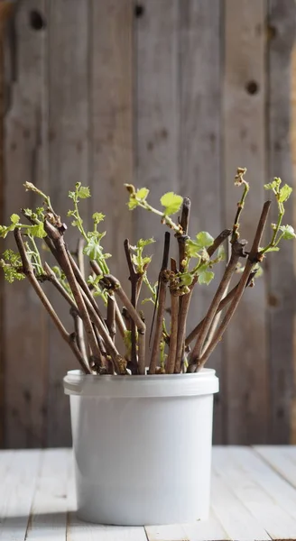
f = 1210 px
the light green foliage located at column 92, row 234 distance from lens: 5.1 feet
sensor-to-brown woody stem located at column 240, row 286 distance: 5.2 feet
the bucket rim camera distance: 5.1 feet
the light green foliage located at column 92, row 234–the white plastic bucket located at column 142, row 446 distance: 0.9 feet
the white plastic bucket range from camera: 5.1 feet
